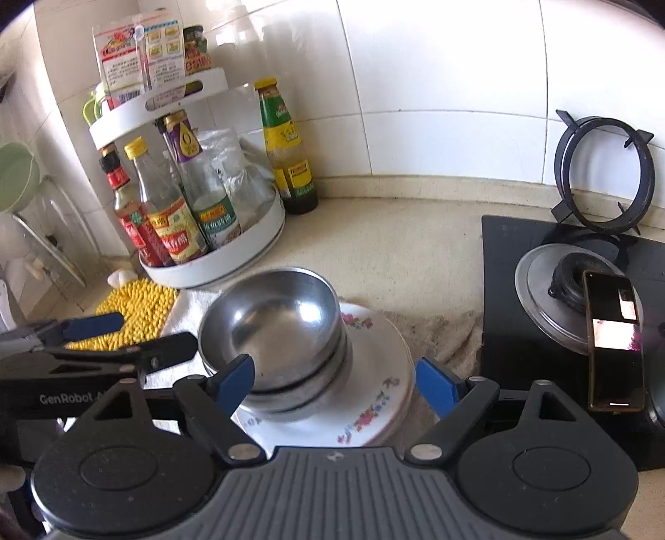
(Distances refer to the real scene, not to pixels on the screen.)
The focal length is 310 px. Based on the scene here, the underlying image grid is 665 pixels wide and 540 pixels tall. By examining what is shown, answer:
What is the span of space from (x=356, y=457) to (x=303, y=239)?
19.00 inches

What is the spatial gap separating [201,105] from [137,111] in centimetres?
30.9

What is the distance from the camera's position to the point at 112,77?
25.0cm

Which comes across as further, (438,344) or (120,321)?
(438,344)

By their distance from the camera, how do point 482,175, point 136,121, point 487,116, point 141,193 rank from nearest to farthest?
1. point 136,121
2. point 141,193
3. point 487,116
4. point 482,175

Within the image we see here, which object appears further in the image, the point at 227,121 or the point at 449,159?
the point at 227,121

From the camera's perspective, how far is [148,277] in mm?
540

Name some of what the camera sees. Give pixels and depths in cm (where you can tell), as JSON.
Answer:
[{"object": "phone", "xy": [613, 341]}, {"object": "beige counter", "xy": [395, 249], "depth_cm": 45.7}, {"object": "loose pot support", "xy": [603, 175]}, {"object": "black stovetop", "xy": [520, 299], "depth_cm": 33.6}]

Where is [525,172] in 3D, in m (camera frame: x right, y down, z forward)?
(0.340, -0.202, 0.448)

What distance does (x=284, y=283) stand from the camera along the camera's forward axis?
0.264 m

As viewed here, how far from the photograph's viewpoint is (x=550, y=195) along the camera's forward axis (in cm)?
44.4

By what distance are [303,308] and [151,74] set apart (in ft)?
1.178

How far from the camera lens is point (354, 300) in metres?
0.404

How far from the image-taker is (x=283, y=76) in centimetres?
46.8

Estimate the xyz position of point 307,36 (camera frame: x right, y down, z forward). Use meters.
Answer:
(-0.044, -0.422, 0.398)

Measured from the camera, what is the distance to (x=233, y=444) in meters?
0.058

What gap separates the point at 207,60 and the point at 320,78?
202mm

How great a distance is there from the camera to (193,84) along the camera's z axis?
328 millimetres
